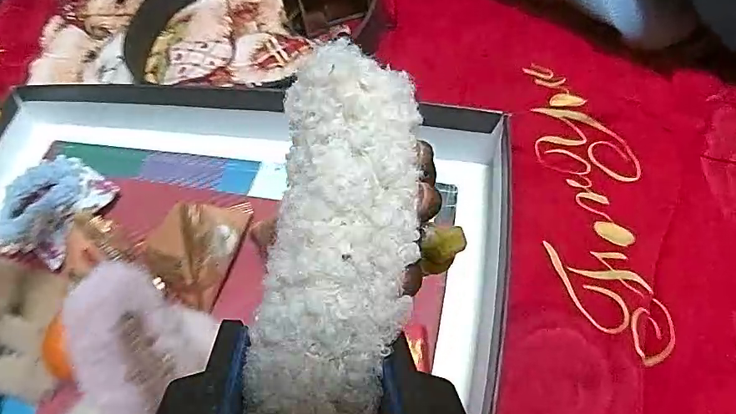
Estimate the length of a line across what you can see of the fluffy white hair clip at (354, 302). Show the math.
Actual size ≈ 3.3 cm
Endpoints: (263, 289), (408, 311)
Apparent size = sqrt((408 - 263)^2 + (311 - 289)^2) = 147 px
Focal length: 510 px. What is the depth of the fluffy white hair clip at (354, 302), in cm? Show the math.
Depth = focal length * actual size / apparent size = 510 * 3.3 / 147 = 11.4 cm
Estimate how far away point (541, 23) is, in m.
0.291
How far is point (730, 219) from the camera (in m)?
0.190
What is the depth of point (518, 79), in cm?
26.9
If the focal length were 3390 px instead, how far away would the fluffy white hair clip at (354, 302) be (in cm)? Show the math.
Depth = focal length * actual size / apparent size = 3390 * 3.3 / 147 = 76.1 cm
